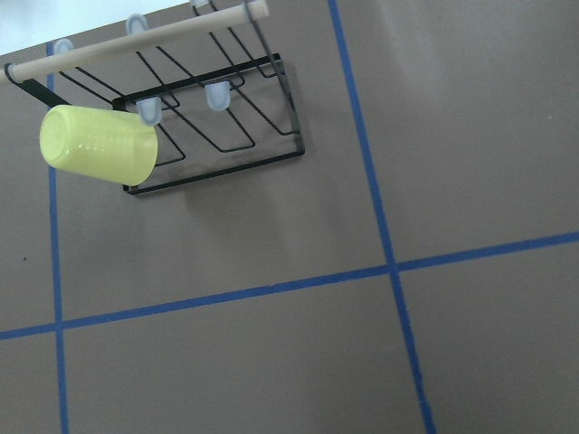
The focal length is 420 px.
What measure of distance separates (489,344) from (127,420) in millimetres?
408

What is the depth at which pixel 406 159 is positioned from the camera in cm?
46.7

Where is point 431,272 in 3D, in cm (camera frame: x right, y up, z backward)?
(15.0, -5.7, -44.7)

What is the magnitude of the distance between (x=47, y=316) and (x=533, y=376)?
55.1 cm

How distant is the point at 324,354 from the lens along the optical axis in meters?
0.454

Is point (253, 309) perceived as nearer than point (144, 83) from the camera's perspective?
Yes

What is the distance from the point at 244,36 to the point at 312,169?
192 mm

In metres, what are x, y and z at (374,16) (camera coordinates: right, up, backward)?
(0.100, 0.240, -0.497)

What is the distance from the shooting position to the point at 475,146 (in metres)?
0.457

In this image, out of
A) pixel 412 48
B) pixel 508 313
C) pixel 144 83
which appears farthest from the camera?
pixel 144 83

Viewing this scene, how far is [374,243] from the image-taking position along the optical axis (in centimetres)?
46.1

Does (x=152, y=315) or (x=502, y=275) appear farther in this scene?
(x=152, y=315)

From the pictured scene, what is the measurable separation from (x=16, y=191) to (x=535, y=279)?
0.627 metres

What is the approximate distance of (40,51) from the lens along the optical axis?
0.571 metres

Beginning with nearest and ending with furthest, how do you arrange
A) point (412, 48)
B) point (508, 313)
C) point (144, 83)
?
point (508, 313)
point (412, 48)
point (144, 83)

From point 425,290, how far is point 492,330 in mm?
76

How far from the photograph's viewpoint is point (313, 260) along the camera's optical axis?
47.0 centimetres

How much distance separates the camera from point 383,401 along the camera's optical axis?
43.8 cm

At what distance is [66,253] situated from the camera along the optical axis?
523 mm

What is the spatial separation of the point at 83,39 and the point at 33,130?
0.456ft

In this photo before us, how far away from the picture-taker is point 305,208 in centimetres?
47.9

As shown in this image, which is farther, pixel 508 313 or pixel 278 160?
pixel 278 160

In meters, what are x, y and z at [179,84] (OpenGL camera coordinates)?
(-0.137, 0.168, -0.525)
